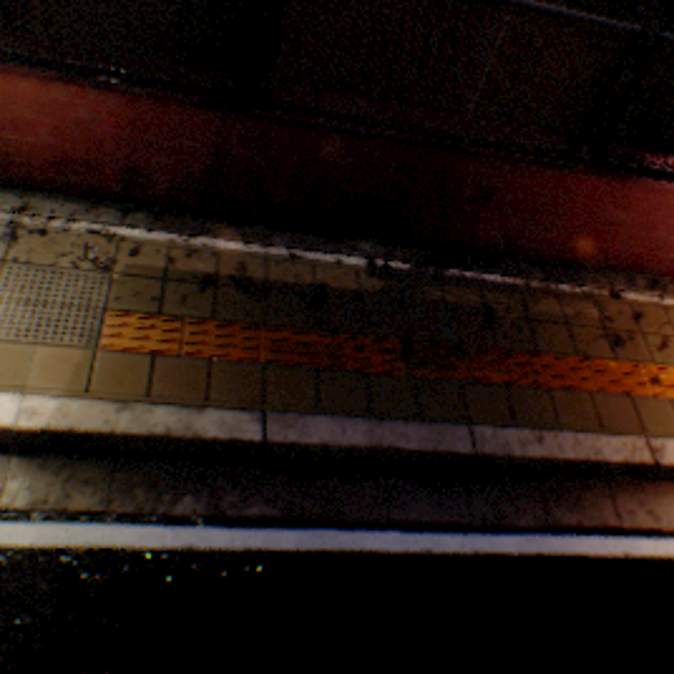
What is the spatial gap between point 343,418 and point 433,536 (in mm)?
926

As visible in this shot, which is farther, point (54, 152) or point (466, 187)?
point (466, 187)

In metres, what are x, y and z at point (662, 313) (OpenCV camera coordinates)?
(2.86, -0.22, 6.75)

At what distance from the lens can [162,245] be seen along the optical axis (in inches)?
236

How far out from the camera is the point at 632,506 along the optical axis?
5.59 metres

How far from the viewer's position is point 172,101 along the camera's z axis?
5.47 metres

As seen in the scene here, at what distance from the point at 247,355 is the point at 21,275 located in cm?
156

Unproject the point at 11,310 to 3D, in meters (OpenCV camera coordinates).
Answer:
(-1.99, -0.20, 5.33)

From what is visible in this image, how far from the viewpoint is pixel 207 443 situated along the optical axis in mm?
5065

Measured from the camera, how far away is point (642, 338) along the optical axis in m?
6.48

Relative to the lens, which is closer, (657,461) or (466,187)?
(657,461)

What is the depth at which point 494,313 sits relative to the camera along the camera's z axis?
20.6 feet

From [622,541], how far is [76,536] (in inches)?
134

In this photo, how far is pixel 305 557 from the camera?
4.90 m

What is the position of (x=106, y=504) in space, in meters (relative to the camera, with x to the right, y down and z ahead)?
(-1.25, 0.90, 4.86)

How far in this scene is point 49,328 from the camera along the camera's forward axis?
531 cm

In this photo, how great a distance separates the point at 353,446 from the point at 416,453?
0.43 meters

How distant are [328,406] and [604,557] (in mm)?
2065

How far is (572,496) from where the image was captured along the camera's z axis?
18.2 feet

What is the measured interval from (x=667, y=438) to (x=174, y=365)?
11.6 feet
